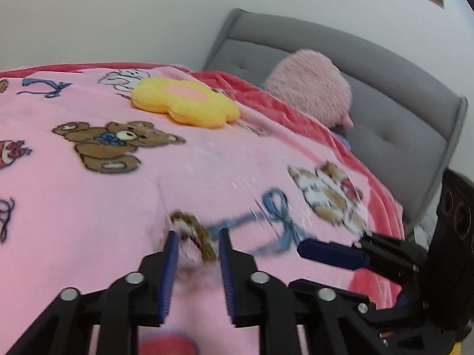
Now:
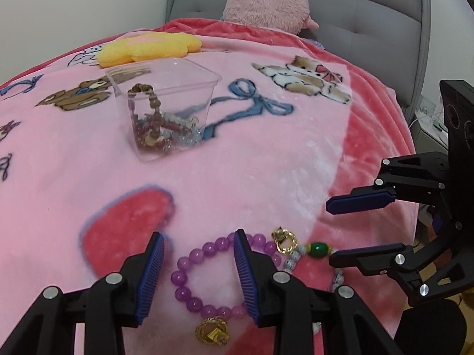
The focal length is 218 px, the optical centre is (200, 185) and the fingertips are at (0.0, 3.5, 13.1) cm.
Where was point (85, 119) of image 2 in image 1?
[108, 194]
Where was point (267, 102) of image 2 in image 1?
[296, 231]
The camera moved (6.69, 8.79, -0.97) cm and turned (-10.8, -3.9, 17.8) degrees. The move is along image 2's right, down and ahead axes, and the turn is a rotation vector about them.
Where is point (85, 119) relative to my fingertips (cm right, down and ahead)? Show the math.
Match in image 1: (108, 194)
Lens distortion: too large to triangulate
Depth ≈ 26.0 cm
Right of the camera ≈ -15.9 cm
Down from the camera ≈ -9.1 cm
From the fingertips = (right, down, depth) - fingertips = (-15.9, -9.1, 26.0) - (0.0, 3.5, 13.1) = (-15.9, -12.6, 12.9) cm
Would the fingertips close on that exact spot? no
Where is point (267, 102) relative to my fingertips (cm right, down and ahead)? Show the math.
Match in image 1: (296, 231)
Lens distortion: too large to triangulate
Depth ≈ 30.2 cm
Right of the camera ≈ 10.0 cm
Down from the camera ≈ -12.6 cm
From the fingertips = (right, down, depth) - fingertips = (10.0, -12.6, 30.2) - (0.0, 3.5, 13.1) = (10.0, -16.1, 17.1) cm
Would the fingertips close on that exact spot? no
